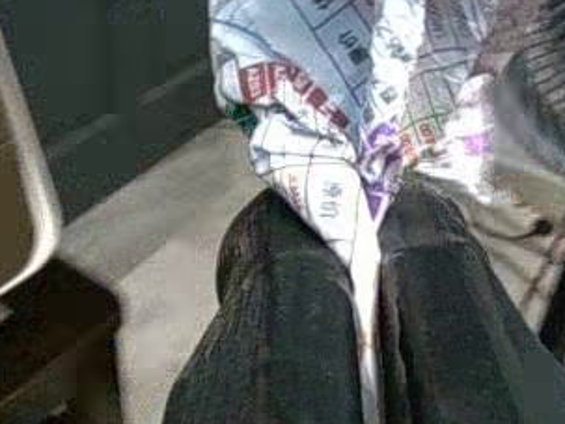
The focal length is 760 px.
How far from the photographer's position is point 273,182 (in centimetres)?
8.1

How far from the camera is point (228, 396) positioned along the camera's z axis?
62 mm

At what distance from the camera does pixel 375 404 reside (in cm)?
7.3

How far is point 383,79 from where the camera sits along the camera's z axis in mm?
81

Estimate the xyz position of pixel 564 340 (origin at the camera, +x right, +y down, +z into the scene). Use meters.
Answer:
(0.268, 0.122, 0.732)

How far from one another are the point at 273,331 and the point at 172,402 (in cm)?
1.1

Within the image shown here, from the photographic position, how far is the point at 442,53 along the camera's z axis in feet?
0.295

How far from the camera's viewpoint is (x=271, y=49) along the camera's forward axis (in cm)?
8.6

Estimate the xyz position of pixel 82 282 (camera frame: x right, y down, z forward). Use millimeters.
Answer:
(-156, 55, 597)

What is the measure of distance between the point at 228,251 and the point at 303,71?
0.022m

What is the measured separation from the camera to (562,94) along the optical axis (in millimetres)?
514

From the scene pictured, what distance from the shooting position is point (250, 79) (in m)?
0.085

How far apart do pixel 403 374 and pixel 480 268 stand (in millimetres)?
14

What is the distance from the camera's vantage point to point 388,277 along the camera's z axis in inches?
2.90

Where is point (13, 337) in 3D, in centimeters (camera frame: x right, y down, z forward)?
(-19.3, 8.9, 54.9)

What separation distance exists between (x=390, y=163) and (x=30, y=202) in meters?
0.405

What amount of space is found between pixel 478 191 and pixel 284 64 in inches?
1.33
